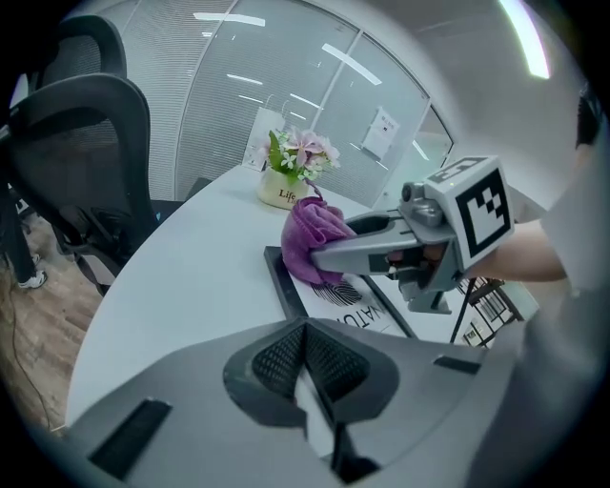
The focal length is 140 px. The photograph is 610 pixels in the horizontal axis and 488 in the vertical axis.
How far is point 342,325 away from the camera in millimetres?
95

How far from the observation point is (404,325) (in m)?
0.156

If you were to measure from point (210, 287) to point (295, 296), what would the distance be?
79 millimetres

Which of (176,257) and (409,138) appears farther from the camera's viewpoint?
(409,138)

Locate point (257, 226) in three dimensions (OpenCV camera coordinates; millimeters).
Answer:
(-77, -30, 226)

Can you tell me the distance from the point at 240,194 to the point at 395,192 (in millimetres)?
1922

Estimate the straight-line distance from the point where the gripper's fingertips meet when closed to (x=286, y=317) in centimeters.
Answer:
2.8

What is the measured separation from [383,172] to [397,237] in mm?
1666

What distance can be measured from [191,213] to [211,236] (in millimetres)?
66

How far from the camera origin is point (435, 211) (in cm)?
9.9

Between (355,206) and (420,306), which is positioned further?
(355,206)

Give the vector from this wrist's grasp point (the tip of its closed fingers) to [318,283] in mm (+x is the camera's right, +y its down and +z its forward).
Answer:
(7, -11, 41)

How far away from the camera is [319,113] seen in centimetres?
92.8

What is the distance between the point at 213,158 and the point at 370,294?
4.459 feet

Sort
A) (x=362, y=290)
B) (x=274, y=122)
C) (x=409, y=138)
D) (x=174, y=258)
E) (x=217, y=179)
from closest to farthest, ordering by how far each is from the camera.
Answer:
(x=174, y=258)
(x=362, y=290)
(x=217, y=179)
(x=274, y=122)
(x=409, y=138)

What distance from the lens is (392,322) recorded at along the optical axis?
0.157 m

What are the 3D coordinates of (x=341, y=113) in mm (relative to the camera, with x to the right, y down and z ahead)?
(312, -1113, 951)

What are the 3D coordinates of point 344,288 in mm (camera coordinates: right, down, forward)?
(51, 57, 179)

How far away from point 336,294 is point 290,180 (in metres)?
0.220

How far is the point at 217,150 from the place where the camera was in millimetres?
915

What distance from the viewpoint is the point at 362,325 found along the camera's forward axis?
0.139 metres

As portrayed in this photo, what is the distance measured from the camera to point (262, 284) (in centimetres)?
14.0

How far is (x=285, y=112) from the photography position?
0.881m

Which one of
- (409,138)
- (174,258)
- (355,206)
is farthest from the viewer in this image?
(409,138)

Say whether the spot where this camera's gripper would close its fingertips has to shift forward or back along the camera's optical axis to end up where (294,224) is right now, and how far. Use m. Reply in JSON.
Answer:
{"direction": "forward", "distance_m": 0.029}

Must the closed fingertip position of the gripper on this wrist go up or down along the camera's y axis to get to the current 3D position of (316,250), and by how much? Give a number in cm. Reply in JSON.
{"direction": "up", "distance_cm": 4.8}

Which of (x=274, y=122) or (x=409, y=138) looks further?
(x=409, y=138)
